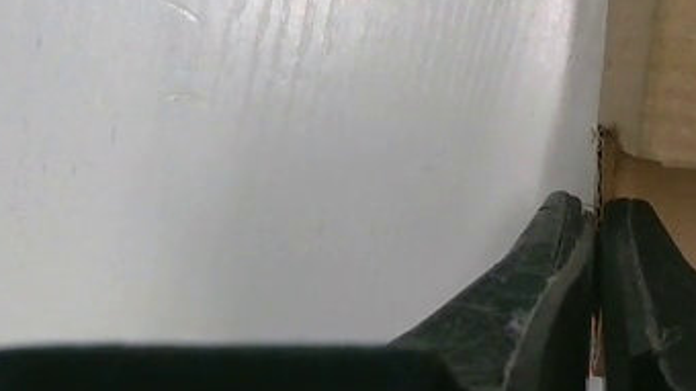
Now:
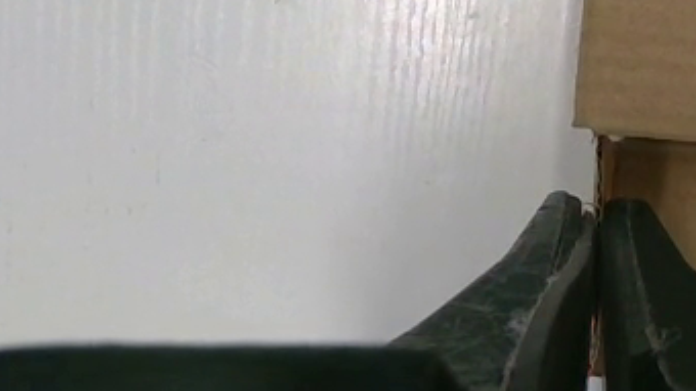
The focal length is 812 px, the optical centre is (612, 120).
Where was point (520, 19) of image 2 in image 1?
[544, 11]
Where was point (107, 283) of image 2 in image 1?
[35, 246]
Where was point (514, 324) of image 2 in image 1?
on the gripper
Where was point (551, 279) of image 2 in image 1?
on the gripper
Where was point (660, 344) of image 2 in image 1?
on the gripper
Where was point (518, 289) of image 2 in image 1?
on the gripper
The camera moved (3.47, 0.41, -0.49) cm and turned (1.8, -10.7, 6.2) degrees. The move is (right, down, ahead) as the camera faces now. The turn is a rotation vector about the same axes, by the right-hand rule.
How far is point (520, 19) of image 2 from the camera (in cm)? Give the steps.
Match in image 1: (544, 11)
Lens distortion: small
Corrected for the turn = (544, 11) rotated by (-1.8, 10.7, -6.2) degrees = (686, 37)
Parallax in x = 686 − 520 = 166 px
Pixels from centre = 686 − 612 = 74 px
Depth = (focal length × move right − pixels from centre × move ahead) ÷ parallax = (812 × 3.47 − 74 × (-0.49)) ÷ 166 = (2817.64 − (-36.26)) ÷ 166 = 2853.9 ÷ 166 = 17.2 cm
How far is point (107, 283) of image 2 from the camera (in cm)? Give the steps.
Match in image 1: (35, 246)
Lens distortion: too large to triangulate
Depth ≈ 18.2 cm
